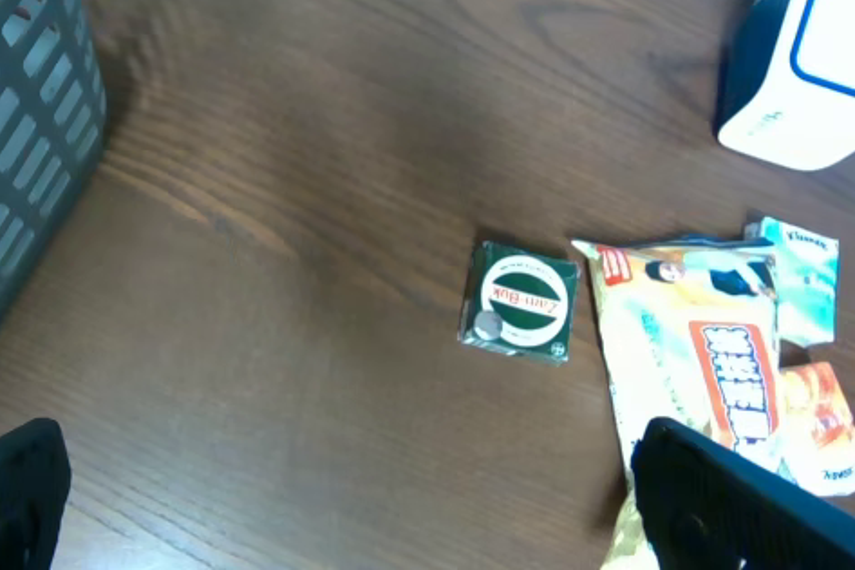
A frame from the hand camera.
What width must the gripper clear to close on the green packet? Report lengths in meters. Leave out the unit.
0.065
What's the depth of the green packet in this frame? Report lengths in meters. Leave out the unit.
0.359
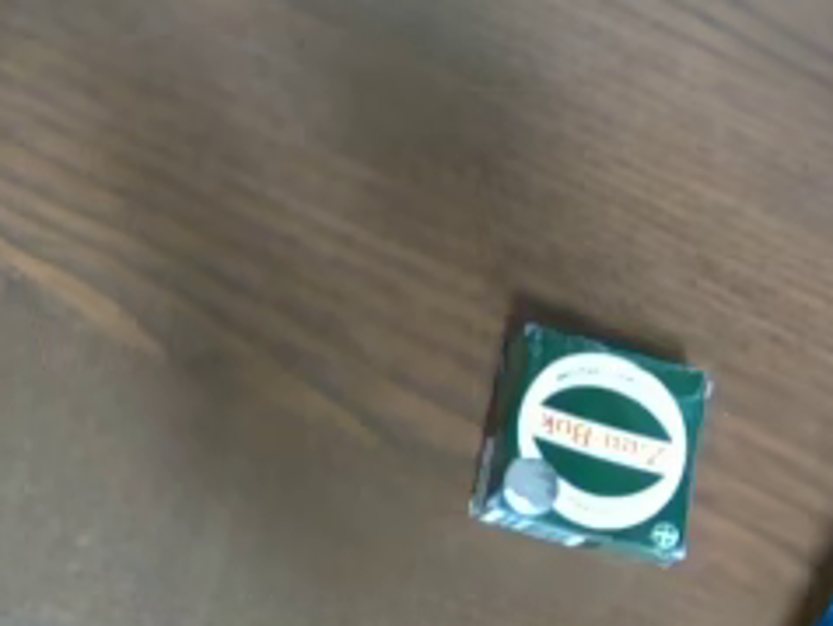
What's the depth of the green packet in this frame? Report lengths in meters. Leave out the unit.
0.359
